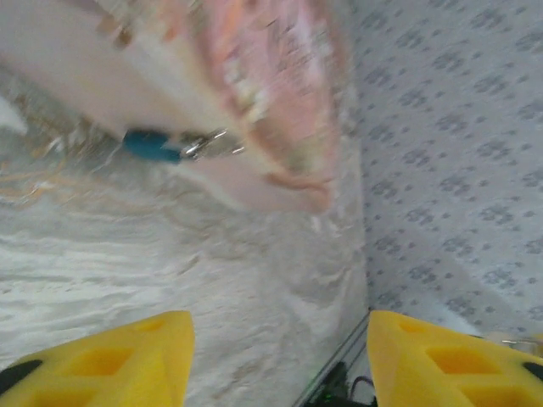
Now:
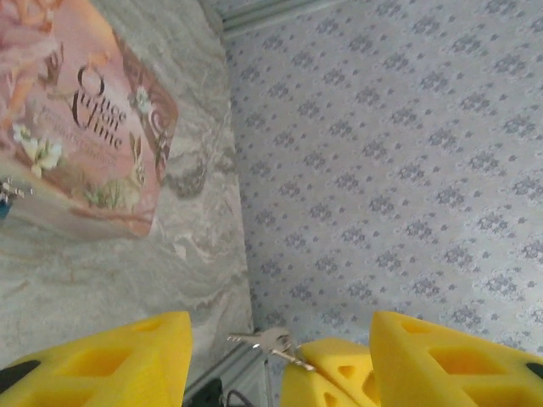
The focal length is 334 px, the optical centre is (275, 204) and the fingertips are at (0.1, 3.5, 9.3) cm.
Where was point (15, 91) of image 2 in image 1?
[227, 13]
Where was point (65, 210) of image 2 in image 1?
[260, 175]
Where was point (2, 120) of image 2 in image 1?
[217, 54]
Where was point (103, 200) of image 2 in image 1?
[297, 166]
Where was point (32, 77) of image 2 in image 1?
out of view
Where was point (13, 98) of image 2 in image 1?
[226, 24]
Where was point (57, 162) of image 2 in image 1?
[260, 113]
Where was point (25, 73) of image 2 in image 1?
out of view
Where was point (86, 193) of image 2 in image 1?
[285, 156]
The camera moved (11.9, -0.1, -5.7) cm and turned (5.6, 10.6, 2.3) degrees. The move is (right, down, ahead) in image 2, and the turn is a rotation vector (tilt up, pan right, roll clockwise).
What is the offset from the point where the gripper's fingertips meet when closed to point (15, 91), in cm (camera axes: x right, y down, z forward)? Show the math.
Same point in image 1: (227, 13)
Lens distortion: small
Corrected for the turn = (227, 13) rotated by (-5.6, -10.6, -2.3) degrees = (158, 50)
Parallax in x = 158 - 15 = 143 px
Pixels from centre = 158 - 275 = -117 px
Depth = (focal length * move right - pixels from centre * move ahead) / parallax = (334 * 11.9 - (-117) * (-5.7)) / 143 = (3974.6 - 666.9) / 143 = 3307.7 / 143 = 23.1 cm
Right of the camera ≈ -18.2 cm
Down from the camera ≈ -7.9 cm
Offset = (right, down, depth) - fingertips = (-18.2, -7.9, 23.1) - (0.1, 3.5, 9.3) = (-18.3, -11.4, 13.8) cm
Between the fingers? no
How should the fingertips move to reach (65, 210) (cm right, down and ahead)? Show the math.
Same point in image 1: (260, 175)
Lens distortion: small
Corrected for the turn = (260, 175) rotated by (-5.6, -10.6, -2.3) degrees = (196, 209)
Parallax in x = 196 - 65 = 131 px
Pixels from centre = 196 - 275 = -79 px
Depth = (focal length * move right - pixels from centre * move ahead) / parallax = (334 * 11.9 - (-79) * (-5.7)) / 131 = (3974.6 - 450.3) / 131 = 3524.3 / 131 = 26.9 cm
Right of the camera ≈ -17.1 cm
Down from the camera ≈ 0.5 cm
Offset = (right, down, depth) - fingertips = (-17.1, 0.5, 26.9) - (0.1, 3.5, 9.3) = (-17.2, -3.0, 17.6) cm
Between the fingers? no
